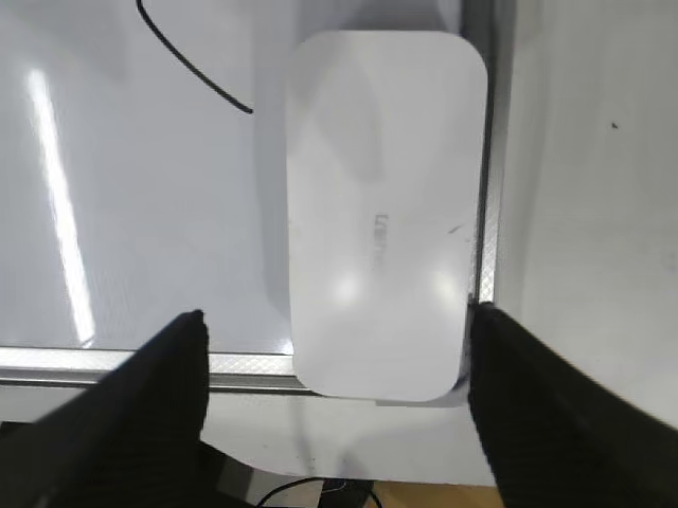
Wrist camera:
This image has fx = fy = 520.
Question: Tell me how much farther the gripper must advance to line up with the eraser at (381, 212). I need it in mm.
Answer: 54

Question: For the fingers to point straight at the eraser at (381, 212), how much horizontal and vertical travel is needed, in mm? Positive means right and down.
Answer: (+16, -11)

